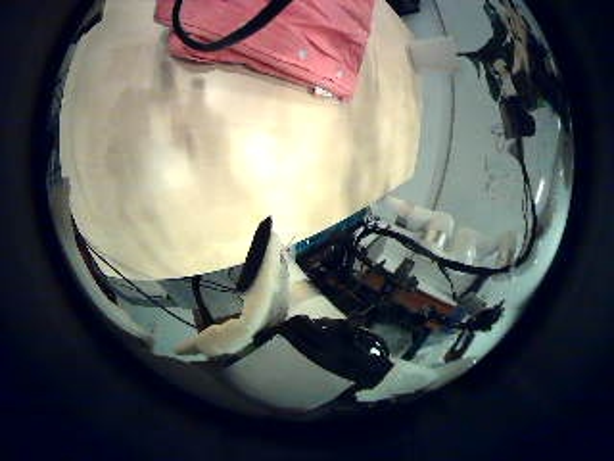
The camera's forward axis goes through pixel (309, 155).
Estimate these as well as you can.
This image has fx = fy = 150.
camera to the spot at pixel (248, 50) distance pls
(Unit: millimetres)
around 128 mm

Report the depth value at the spot at pixel (423, 193). (Unit: millimetres)
around 1000 mm

closer one? the spot at pixel (313, 223) / the spot at pixel (185, 150)
the spot at pixel (185, 150)

What's the distance from my viewpoint to the spot at pixel (300, 145)? (Unit: millimetres)
around 248 mm

Checking: how far is the spot at pixel (350, 112) from my camera right now? (Unit: millimetres)
around 304 mm

how far the spot at pixel (350, 112) from the spot at pixel (185, 150)
(Unit: millimetres)
around 305 mm

If I'm looking through this camera, how far away is the spot at pixel (411, 200)? (Unit: millimetres)
around 1088 mm

